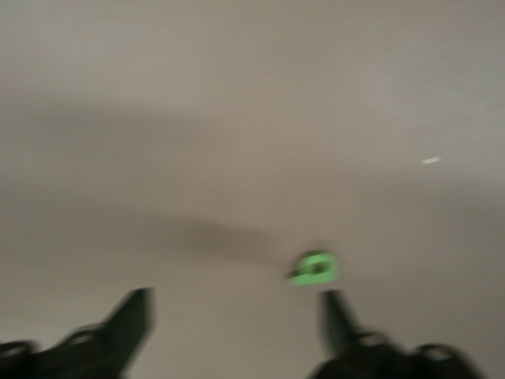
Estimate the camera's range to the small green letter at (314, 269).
I'd estimate 24 centimeters.
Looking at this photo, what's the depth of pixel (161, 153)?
Somewhere near 23 centimeters.
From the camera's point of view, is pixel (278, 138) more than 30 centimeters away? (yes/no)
no
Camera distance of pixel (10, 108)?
Its depth is about 22 centimeters.
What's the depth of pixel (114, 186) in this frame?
Close to 23 centimeters.
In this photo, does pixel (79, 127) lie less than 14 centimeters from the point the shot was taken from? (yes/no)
no
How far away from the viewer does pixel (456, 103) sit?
Approximately 21 centimeters.
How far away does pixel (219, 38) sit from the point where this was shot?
Estimated at 20 centimeters.
